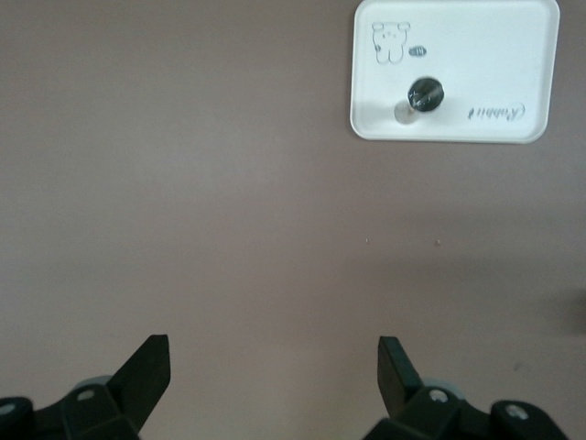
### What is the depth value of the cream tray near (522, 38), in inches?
21.6 inches

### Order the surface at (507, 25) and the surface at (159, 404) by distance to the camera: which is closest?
The surface at (507, 25)

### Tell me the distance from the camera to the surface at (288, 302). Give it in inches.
25.1 inches

